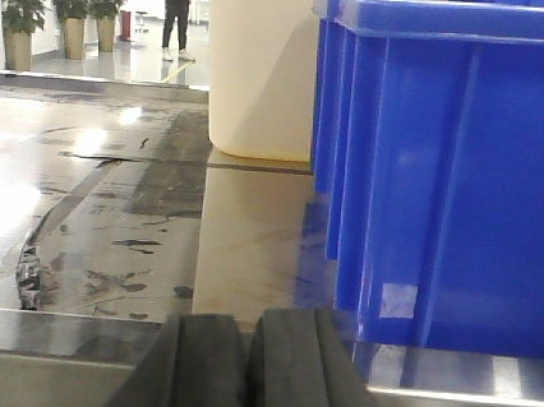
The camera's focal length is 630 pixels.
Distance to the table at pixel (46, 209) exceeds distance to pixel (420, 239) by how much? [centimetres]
16.6
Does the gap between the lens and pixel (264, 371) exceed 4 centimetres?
yes
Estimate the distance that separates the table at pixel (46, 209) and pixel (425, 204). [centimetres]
28.8
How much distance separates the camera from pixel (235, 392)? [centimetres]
9.3
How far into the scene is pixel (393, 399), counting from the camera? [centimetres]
26.1
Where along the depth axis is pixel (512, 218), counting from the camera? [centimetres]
28.4
